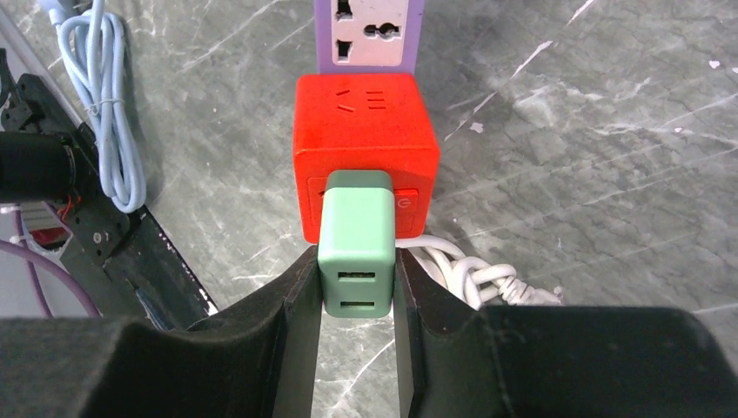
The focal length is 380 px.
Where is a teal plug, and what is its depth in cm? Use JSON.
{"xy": [357, 221], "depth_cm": 12.9}
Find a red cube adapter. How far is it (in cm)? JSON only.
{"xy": [362, 121], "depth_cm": 15.6}
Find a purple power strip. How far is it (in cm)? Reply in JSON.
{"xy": [329, 67], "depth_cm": 18.1}
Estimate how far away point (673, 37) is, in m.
0.20
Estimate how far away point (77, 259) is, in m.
0.38
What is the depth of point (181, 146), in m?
0.32
